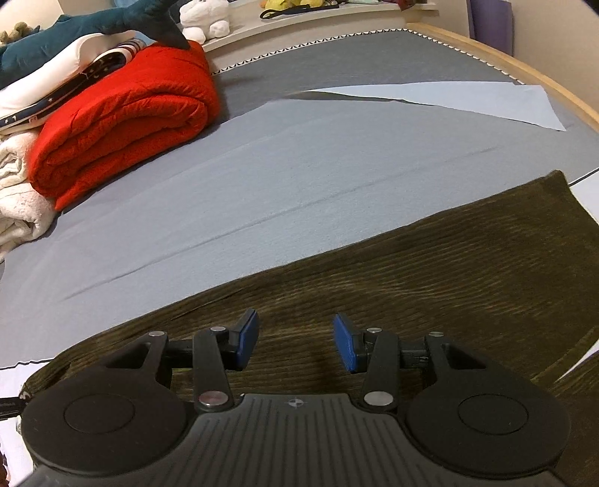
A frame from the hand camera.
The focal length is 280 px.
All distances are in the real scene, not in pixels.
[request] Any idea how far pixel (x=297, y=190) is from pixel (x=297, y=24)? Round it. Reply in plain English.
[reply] The distance of pixel (x=297, y=190) from pixel (x=297, y=24) is about 92 centimetres.
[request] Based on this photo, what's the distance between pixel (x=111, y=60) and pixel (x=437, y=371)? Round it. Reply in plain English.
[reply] The real-world distance between pixel (x=111, y=60) and pixel (x=437, y=371) is approximately 88 centimetres.
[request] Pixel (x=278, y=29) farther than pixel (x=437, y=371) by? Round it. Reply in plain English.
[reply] Along the optical axis, pixel (x=278, y=29) lies beyond pixel (x=437, y=371) by 78 centimetres.
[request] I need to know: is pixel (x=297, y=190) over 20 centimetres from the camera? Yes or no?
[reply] Yes.
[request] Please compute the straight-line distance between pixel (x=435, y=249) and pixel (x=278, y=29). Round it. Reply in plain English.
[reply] distance from pixel (x=435, y=249) to pixel (x=278, y=29) is roughly 107 centimetres
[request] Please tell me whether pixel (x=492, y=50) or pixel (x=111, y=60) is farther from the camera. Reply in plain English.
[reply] Looking at pixel (x=492, y=50) and pixel (x=111, y=60), the one further back is pixel (x=492, y=50).
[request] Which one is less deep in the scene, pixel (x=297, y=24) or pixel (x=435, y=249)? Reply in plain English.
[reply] Looking at pixel (x=297, y=24) and pixel (x=435, y=249), what sits nearer the lens is pixel (x=435, y=249).
